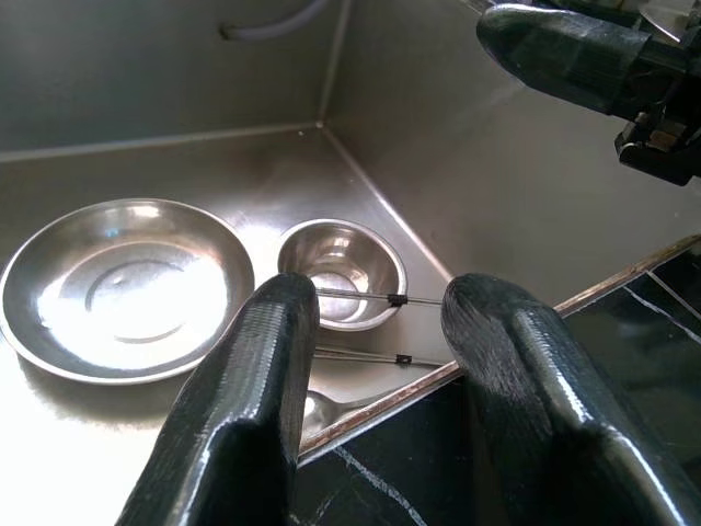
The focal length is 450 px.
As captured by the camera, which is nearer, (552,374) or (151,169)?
(552,374)

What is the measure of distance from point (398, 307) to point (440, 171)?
147mm

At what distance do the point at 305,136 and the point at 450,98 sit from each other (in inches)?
8.68

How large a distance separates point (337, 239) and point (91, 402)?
9.44 inches

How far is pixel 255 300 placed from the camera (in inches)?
3.10

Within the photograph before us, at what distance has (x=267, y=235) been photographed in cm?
44.9

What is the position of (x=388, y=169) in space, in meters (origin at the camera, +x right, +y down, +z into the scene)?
(0.037, -0.106, 0.505)

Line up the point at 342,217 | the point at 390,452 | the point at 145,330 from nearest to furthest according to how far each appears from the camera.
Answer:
the point at 390,452
the point at 145,330
the point at 342,217

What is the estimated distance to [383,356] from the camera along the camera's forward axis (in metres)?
0.40

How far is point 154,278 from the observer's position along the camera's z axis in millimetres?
381

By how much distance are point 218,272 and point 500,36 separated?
302 mm

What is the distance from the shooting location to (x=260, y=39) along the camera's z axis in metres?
0.47

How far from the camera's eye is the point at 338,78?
0.52 metres

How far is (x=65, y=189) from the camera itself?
41.5 centimetres

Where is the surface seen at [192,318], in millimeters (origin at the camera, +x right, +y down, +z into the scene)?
(-137, 47, 370)

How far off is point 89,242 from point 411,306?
0.969ft

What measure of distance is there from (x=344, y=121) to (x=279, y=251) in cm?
22.9

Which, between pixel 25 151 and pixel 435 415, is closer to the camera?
pixel 435 415

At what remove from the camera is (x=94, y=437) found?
29.5cm

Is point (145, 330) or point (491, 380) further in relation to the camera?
point (145, 330)

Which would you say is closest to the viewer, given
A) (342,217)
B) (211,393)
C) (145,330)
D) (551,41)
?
(211,393)

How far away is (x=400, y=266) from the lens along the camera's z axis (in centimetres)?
41.9

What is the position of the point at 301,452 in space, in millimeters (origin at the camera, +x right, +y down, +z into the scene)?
(-10, 37, 85)
